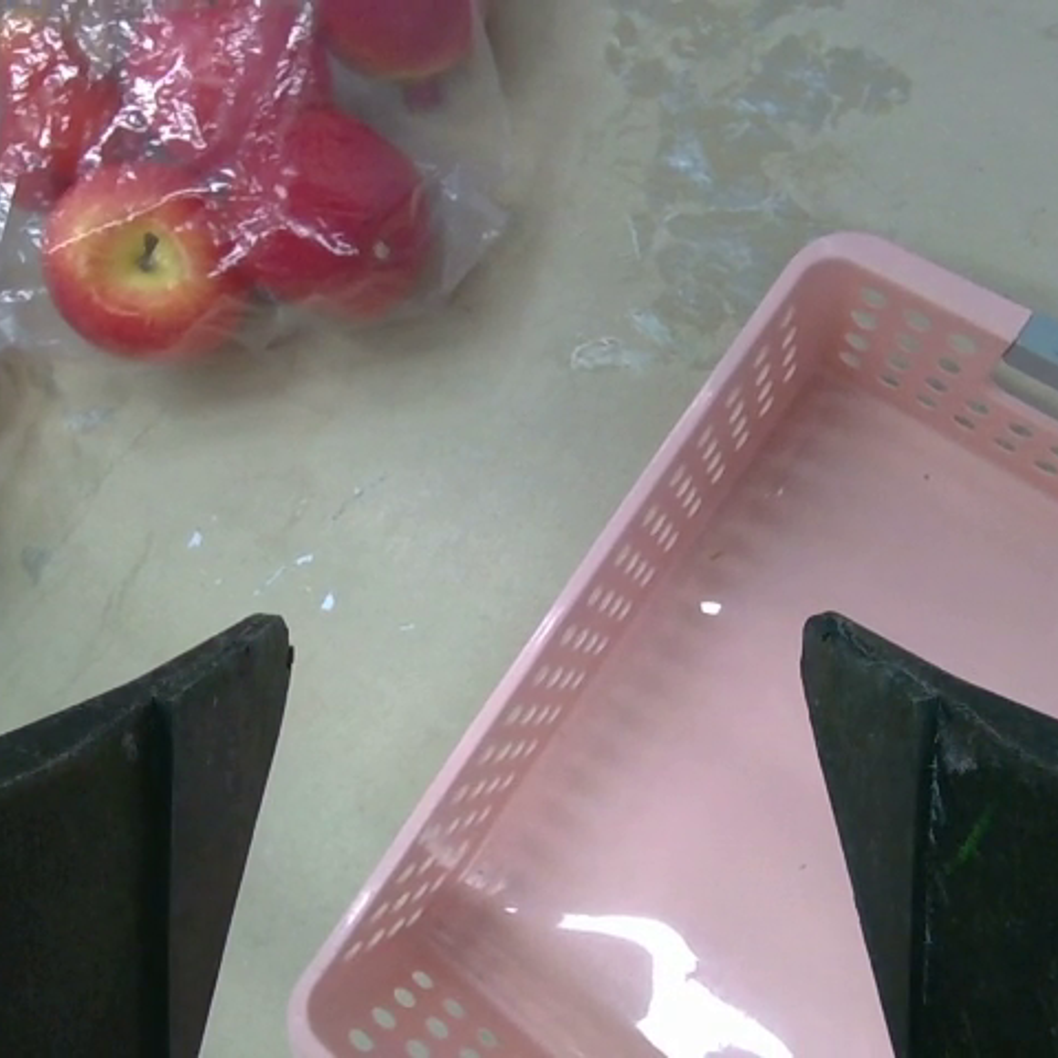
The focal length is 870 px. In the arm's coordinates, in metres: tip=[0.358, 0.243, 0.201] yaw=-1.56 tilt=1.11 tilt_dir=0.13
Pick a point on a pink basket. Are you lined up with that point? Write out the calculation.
Pink basket: at (616, 880)
Spot straight below the gripper: (665, 678)
Offset right in the picture ≈ -0.020 m
Offset up in the picture ≈ -0.072 m
Picture right, in the arm's axes = (cos(yaw), sin(yaw)) = (cos(-1.56), sin(-1.56)) = (0.011, -1.000)
Picture up, in the arm's axes = (-sin(yaw), cos(yaw)) = (1.000, 0.011)
Move = offset right · picture right + offset up · picture up = -0.020 · (0.011, -1.000) + (-0.072) · (1.000, 0.011) = (-0.072, 0.019) m
New position = tip + move = (0.358, 0.243) + (-0.072, 0.019) = (0.286, 0.262) m
Distance to move = √((-0.072)² + 0.019²) = 0.074 m
Lined up (within 0.02 m)? 0.074 ≥ 0.02, so no
